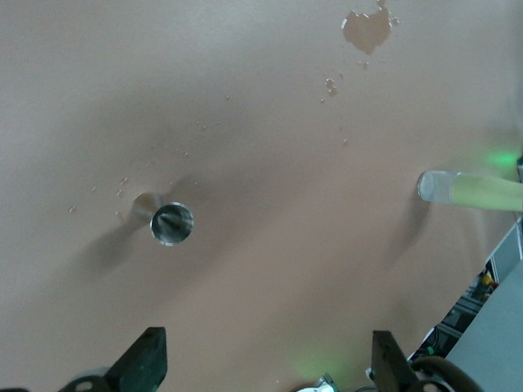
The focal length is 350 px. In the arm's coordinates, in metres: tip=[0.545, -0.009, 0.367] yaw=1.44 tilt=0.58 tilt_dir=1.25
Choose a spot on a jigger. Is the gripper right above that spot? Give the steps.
Jigger: pixel (167, 222)
Going straight down, the gripper lands at: (133, 219)
Gap right in the picture ≈ 0.018 m
Gap up in the picture ≈ 0.012 m
Picture right, in the arm's axes = (cos(yaw), sin(yaw)) = (cos(1.44), sin(1.44)) = (0.130, 0.991)
Picture up, in the arm's axes = (-sin(yaw), cos(yaw)) = (-0.991, 0.130)
Move = gap right × picture right + gap up × picture up = 0.018 × (0.130, 0.991) + 0.012 × (-0.991, 0.130) = (-0.010, 0.019) m
Target = tip + move = (0.545, -0.009) + (-0.010, 0.019) = (0.535, 0.010) m
Distance to move = √((-0.010)² + 0.019²) = 0.021 m
Lined up (within 0.02 m)? 0.021 ≥ 0.02, so no
